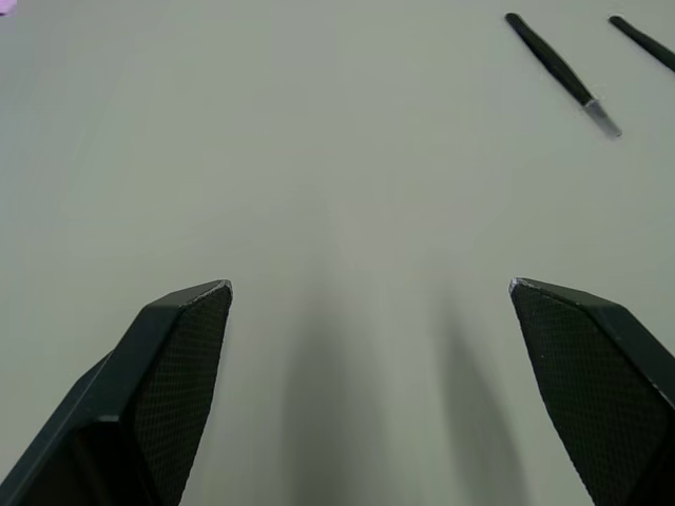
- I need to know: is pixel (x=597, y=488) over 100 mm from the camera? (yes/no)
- No
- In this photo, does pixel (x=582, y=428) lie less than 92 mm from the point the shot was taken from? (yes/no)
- Yes
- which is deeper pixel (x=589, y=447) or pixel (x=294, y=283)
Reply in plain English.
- From the camera's viewpoint, the farther of pixel (x=589, y=447) and pixel (x=294, y=283) is pixel (x=294, y=283).
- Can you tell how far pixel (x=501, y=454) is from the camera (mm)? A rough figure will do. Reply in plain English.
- From the look of it, pixel (x=501, y=454) is 109 mm from the camera.
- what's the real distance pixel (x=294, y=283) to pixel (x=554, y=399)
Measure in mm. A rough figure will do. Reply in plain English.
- Pixel (x=554, y=399) lies at a distance from pixel (x=294, y=283) of about 85 mm.
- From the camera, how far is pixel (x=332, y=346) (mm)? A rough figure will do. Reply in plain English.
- Measured from the camera, pixel (x=332, y=346) is 129 mm away.
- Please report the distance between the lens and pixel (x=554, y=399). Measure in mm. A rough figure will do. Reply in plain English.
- Looking through the camera, pixel (x=554, y=399) is about 83 mm away.
